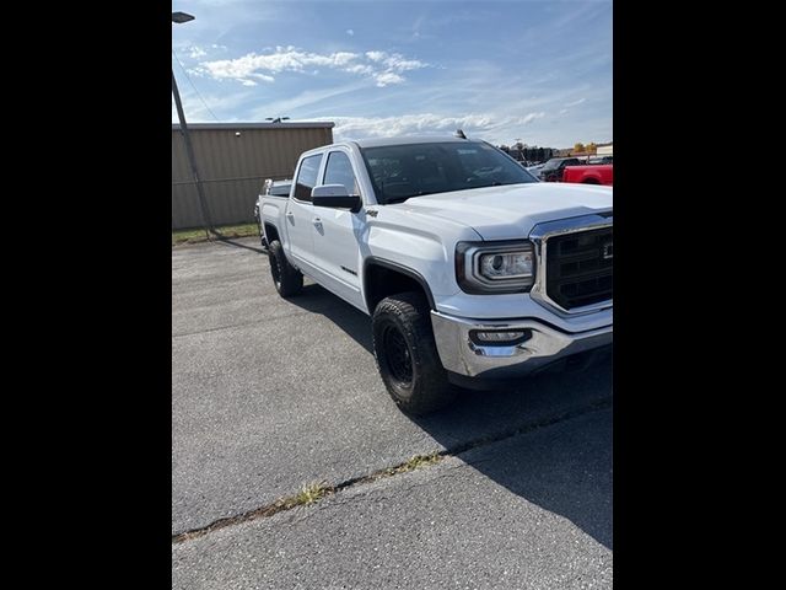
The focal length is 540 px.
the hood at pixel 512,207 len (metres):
1.668
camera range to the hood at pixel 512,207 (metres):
4.167
